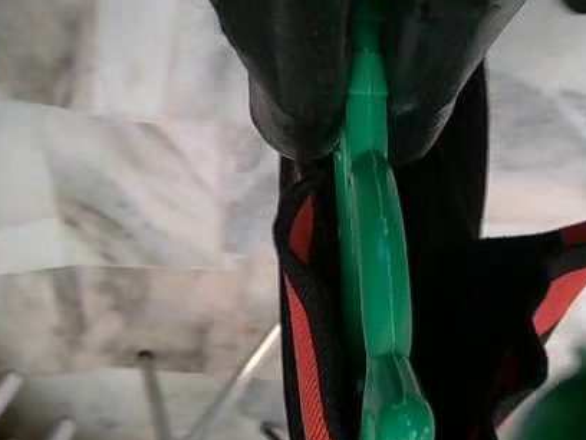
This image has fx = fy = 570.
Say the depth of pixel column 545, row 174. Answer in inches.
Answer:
31.8
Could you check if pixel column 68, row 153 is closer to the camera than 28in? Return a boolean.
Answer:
false
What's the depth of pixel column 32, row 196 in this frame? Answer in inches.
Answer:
39.8
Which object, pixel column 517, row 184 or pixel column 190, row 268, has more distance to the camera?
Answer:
pixel column 190, row 268
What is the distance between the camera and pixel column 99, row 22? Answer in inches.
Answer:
31.6
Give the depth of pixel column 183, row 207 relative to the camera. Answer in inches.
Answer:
38.1
